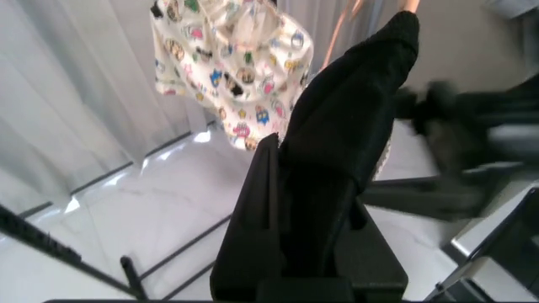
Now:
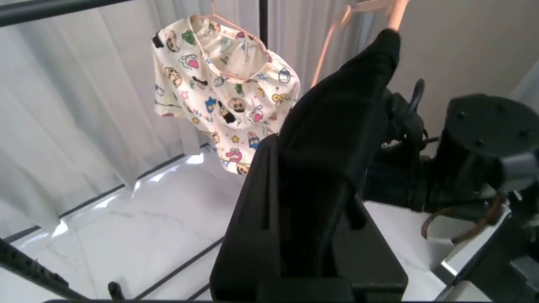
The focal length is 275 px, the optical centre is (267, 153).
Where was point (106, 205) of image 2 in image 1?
[116, 183]
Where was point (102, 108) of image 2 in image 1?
[107, 85]
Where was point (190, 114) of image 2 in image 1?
[194, 90]
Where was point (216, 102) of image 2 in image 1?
[222, 75]
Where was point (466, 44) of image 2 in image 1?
[490, 12]
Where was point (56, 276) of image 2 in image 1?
[68, 250]
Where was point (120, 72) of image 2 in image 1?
[124, 47]
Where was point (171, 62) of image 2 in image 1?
[172, 33]
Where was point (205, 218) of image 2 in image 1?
[213, 195]
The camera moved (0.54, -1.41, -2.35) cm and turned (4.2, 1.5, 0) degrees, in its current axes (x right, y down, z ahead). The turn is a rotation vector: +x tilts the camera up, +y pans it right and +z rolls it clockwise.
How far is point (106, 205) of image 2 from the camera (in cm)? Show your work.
In image 1: (116, 183)
Lens distortion: small
Without the rotation = (116, 183) rotated by (-4.2, -1.5, 0) degrees = (105, 204)
Parallax in x = 105 − 106 = -1 px, too small to triangulate
Depth by eye ≈ 144.4 cm
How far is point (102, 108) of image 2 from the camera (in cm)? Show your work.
In image 1: (107, 85)
Lens distortion: small
Without the rotation = (107, 85) rotated by (-4.2, -1.5, 0) degrees = (100, 105)
Parallax in y = 105 − 108 = -3 px, too small to triangulate
Depth by eye ≈ 125.8 cm
